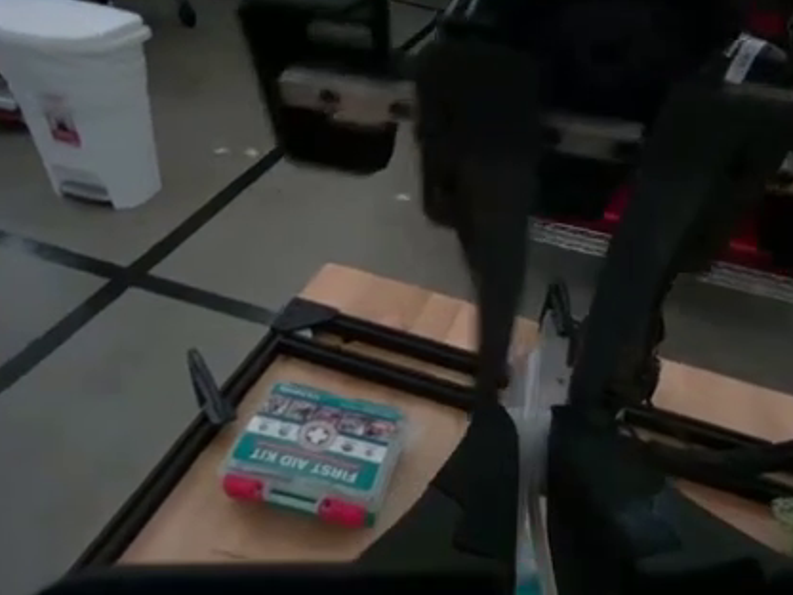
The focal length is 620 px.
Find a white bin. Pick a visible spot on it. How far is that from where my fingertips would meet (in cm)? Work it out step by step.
Where the fingertips would meet: at (528, 435), depth ≈ 11.0 cm
White bin: at (67, 44), depth ≈ 181.4 cm
Ahead = object depth − fingertip depth = 181.4 − 11.0 = 170.4 cm
Right of the fingertips ≈ -120.9 cm
Down from the fingertips ≈ -86.1 cm
Straight-line distance = √(ahead² + right² + down²) = √(170.4² + (-120.9)² + (-86.1)²) = 226.0 cm
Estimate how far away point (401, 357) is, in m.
0.725
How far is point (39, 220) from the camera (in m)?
2.134
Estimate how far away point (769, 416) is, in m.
0.743
